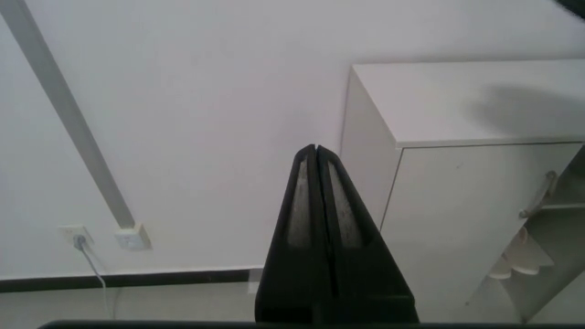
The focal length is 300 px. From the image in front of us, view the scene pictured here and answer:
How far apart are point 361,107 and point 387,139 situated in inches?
4.99

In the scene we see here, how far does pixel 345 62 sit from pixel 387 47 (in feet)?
0.26

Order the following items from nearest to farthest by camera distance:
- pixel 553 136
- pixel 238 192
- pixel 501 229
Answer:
pixel 553 136
pixel 501 229
pixel 238 192

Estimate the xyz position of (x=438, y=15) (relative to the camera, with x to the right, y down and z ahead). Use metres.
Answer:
(0.255, -0.265, 0.506)

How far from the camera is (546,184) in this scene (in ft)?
1.27

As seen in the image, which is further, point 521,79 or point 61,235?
point 61,235

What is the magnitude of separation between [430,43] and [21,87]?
732 mm

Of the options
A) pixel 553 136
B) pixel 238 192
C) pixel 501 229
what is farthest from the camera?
pixel 238 192

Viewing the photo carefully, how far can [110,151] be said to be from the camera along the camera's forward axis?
61.3 centimetres

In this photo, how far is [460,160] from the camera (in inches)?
13.86

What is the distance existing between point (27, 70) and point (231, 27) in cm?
35.6

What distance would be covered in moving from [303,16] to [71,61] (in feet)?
1.32

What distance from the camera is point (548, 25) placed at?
53.4 centimetres

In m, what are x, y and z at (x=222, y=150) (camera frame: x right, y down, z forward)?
(-0.143, -0.039, 0.629)

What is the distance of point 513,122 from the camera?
367 mm

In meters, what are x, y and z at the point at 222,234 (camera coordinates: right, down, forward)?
(-0.180, 0.175, 0.790)

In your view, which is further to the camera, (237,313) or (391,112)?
(237,313)

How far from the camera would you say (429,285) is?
0.55 metres

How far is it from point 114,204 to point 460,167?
701 mm

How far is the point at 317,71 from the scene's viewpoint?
0.54 m

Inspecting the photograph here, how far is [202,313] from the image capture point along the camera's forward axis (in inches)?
33.48

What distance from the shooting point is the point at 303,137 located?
0.62 m

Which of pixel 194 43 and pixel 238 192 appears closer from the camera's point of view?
pixel 194 43
